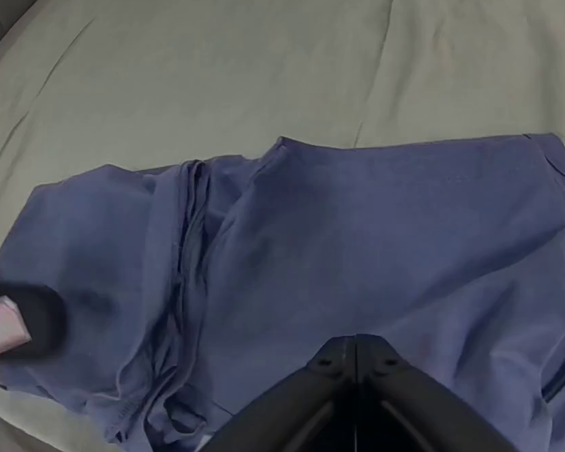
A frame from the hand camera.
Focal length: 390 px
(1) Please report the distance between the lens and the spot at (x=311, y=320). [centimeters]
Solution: 18.8 cm
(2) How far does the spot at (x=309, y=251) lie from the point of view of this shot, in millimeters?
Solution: 202 mm
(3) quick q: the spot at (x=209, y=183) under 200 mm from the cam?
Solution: no
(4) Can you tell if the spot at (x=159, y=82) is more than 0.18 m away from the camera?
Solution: yes
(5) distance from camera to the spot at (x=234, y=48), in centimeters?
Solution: 34.1 cm
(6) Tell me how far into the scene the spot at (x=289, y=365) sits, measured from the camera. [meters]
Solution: 0.181 m
